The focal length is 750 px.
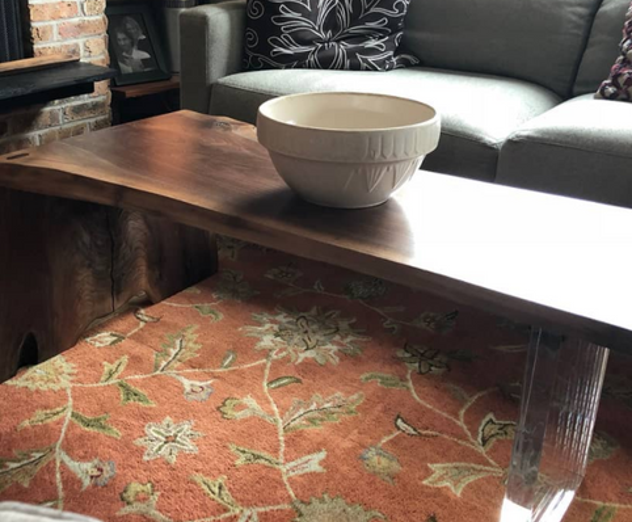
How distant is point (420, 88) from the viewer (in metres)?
2.07

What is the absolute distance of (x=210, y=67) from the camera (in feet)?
7.40

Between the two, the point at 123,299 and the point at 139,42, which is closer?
the point at 123,299

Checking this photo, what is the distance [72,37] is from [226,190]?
5.52 feet

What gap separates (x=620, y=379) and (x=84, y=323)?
1.12 m

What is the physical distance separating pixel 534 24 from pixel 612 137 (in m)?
0.77

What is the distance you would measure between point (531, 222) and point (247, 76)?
50.4 inches

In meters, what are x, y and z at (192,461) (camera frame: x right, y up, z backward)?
(-0.21, -0.33, -1.25)

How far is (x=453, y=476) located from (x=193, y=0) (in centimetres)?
268

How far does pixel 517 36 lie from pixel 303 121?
123 cm

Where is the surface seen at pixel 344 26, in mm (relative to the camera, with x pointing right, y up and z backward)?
(89, 743, -2380)

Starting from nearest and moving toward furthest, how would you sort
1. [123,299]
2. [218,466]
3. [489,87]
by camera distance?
[218,466] → [123,299] → [489,87]

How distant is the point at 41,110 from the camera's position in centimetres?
256

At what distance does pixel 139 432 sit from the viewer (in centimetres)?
132

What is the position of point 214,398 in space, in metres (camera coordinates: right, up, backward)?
(-0.19, -0.26, -1.42)

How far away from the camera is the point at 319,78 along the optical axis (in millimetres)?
2154

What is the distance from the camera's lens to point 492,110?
1936mm

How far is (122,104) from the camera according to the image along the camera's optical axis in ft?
9.76

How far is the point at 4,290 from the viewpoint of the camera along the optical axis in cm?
143

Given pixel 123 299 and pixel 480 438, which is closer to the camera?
pixel 480 438

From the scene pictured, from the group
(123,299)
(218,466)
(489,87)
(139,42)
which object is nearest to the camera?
(218,466)

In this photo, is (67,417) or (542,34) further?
(542,34)

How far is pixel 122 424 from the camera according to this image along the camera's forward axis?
4.38 feet
